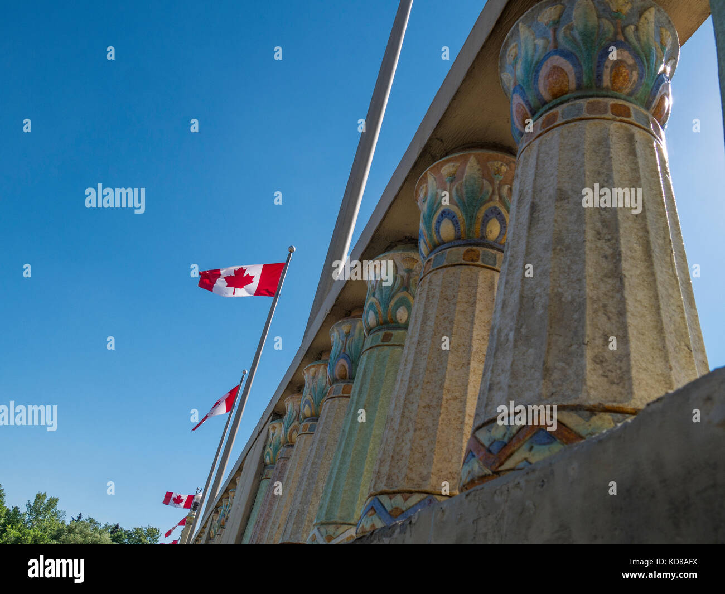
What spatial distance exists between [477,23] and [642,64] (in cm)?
125

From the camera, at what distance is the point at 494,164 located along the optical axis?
4238mm

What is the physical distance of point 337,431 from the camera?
6180 mm

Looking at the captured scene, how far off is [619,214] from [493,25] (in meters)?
1.60

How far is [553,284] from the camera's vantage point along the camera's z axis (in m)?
2.45

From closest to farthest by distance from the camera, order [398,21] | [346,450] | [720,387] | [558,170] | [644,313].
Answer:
[720,387], [644,313], [558,170], [346,450], [398,21]

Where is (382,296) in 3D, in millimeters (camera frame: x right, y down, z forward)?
(178, -5, 5332)

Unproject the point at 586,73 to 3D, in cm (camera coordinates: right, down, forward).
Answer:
(105, -105, 287)

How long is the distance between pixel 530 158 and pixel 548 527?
1.97m

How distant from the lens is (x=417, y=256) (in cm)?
540

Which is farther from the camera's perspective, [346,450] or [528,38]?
[346,450]

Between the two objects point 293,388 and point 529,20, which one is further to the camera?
point 293,388

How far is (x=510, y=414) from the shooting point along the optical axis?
2273 mm

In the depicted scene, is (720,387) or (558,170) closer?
(720,387)

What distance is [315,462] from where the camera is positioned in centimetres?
602

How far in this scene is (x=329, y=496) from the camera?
15.9 ft

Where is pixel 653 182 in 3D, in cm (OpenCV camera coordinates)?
(127, -50, 267)

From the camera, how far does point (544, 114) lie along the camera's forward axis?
3008 mm

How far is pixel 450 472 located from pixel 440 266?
1.38 m

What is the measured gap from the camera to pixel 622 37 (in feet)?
9.51

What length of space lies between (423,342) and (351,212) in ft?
20.7

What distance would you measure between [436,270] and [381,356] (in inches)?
53.8

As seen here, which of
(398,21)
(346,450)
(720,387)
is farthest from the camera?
(398,21)
